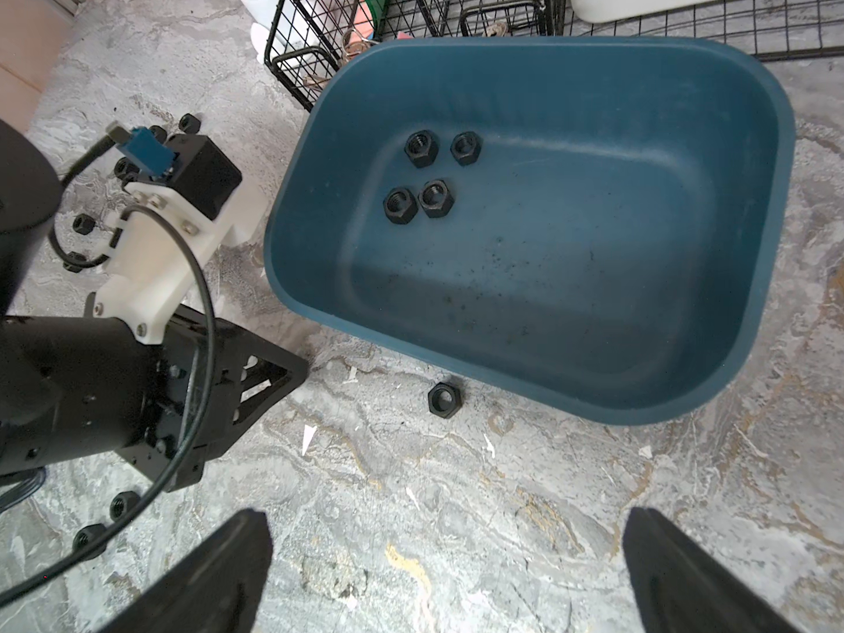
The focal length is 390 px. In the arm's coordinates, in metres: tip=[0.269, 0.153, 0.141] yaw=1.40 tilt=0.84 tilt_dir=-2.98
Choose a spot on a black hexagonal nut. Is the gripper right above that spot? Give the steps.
Black hexagonal nut: at (420, 147)
Going straight down, the gripper lands at: (536, 482)
Offset right in the picture ≈ -0.070 m
Offset up in the picture ≈ 0.211 m
Picture right, in the arm's axes = (cos(yaw), sin(yaw)) = (cos(1.40), sin(1.40)) = (0.170, 0.985)
Picture up, in the arm's axes = (-sin(yaw), cos(yaw)) = (-0.985, 0.170)
Move = offset right · picture right + offset up · picture up = -0.070 · (0.170, 0.985) + 0.211 · (-0.985, 0.170) = (-0.220, -0.033) m
Target = tip + move = (0.269, 0.153) + (-0.220, -0.033) = (0.049, 0.120) m
Length of the move = √((-0.220)² + (-0.033)²) = 0.222 m
Lined up (within 0.02 m)? 0.222 ≥ 0.02, so no
